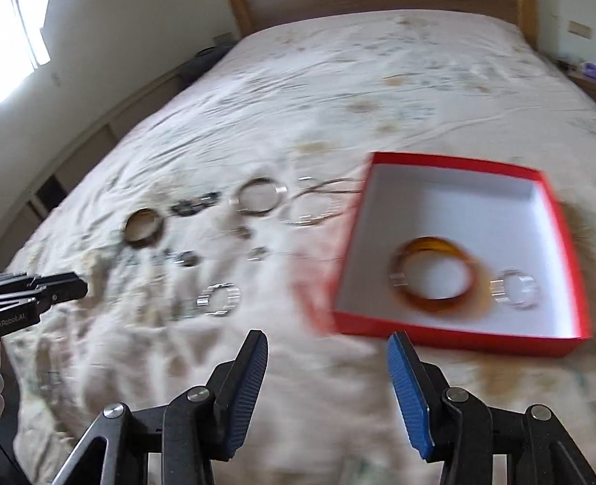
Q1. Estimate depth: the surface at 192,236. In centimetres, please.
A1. About 38.3cm

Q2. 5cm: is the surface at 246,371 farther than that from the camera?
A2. Yes

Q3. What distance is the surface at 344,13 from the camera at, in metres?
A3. About 1.340m

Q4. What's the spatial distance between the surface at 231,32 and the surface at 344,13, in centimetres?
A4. About 84.3cm

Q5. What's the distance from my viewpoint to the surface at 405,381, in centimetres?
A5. About 8.7cm

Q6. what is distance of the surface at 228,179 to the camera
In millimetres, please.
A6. About 453mm

